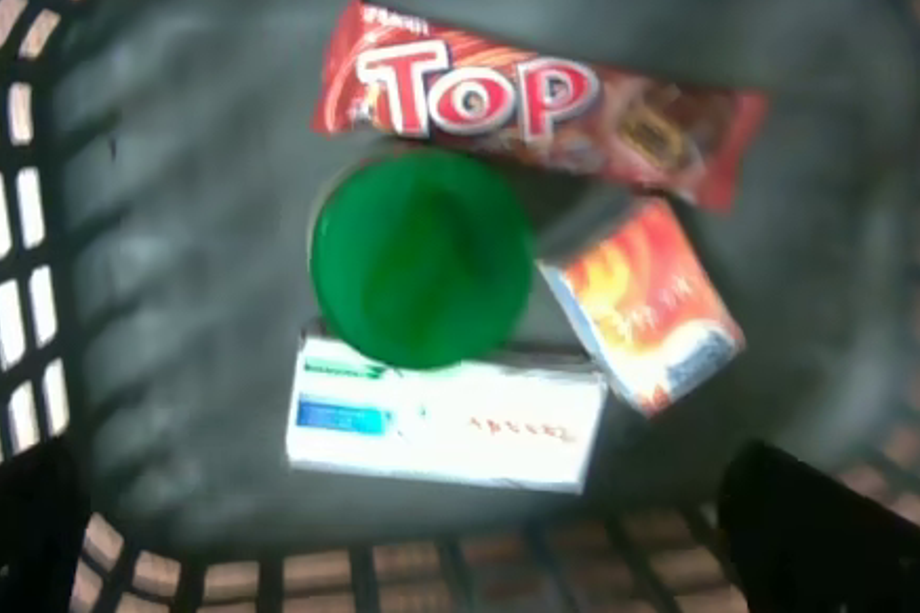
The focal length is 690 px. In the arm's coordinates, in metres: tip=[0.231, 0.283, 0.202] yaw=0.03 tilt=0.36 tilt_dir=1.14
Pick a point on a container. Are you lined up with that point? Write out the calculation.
Container: pixel (422, 260)
Spot straight below the gripper: (335, 302)
Gap right in the picture ≈ 0.024 m
Gap up in the picture ≈ 0.013 m
Picture right, in the arm's axes = (cos(yaw), sin(yaw)) = (cos(0.03), sin(0.03)) = (1.000, 0.030)
Picture up, in the arm's axes = (-sin(yaw), cos(yaw)) = (-0.030, 1.000)
Move = gap right × picture right + gap up × picture up = 0.024 × (1.000, 0.030) + 0.013 × (-0.030, 1.000) = (0.024, 0.014) m
Target = tip + move = (0.231, 0.283) + (0.024, 0.014) = (0.255, 0.297) m
Distance to move = √(0.024² + 0.014²) = 0.028 m
Lined up (within 0.02 m)? 0.028 ≥ 0.02, so no
